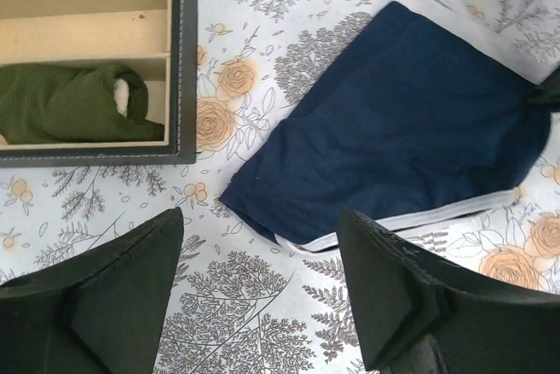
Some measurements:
1. Should the operator aim the camera further right or left to frame the green garment near 56,108 in the middle?
Left
2. Suppose the picture is rotated 270 degrees clockwise. Is the green garment near 56,108 then in the bottom or top half?
Bottom
